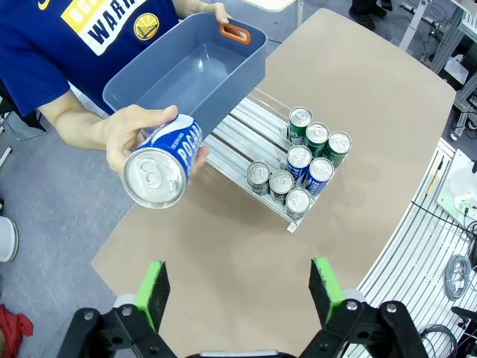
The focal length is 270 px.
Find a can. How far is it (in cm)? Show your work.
Location: (300, 117)
Endpoints: (289, 121), (305, 128)
Span in pixels = sqrt((305 - 289)^2 + (128 - 121)^2) = 17 px
Actual span ≈ 3.9 cm
Distance from the camera = focal length * actual span / span in pixels = 270 * 3.9 / 17 = 61.9 cm
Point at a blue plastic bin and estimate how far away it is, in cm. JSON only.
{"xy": [204, 65], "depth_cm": 55.8}
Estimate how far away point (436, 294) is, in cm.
65.1
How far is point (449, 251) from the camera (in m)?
0.68
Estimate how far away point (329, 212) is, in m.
0.65
